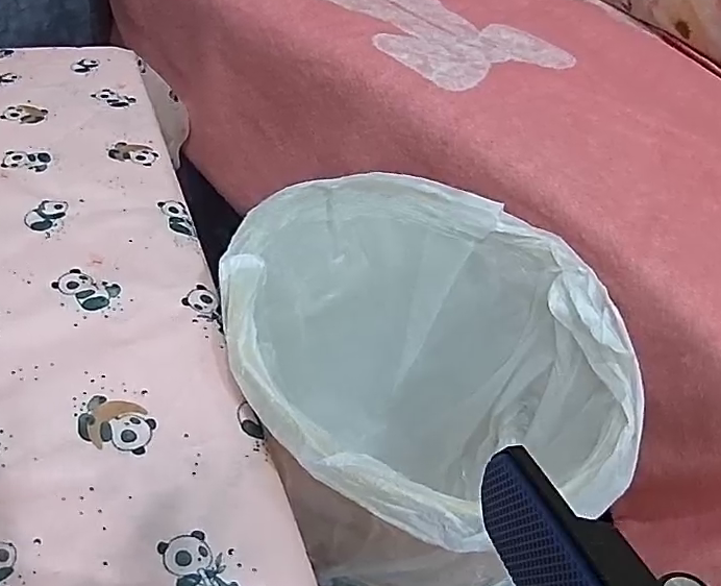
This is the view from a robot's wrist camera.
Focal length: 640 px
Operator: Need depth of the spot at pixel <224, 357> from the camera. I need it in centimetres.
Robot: 32.0 cm.
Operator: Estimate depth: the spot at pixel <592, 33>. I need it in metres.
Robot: 0.818 m.
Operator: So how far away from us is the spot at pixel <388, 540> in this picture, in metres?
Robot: 0.308 m.
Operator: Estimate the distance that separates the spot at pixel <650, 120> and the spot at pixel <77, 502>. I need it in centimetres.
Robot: 64.4 cm.
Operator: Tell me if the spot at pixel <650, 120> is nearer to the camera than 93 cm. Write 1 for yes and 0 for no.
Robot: 1
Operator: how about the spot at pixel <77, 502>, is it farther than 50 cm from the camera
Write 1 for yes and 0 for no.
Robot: 0
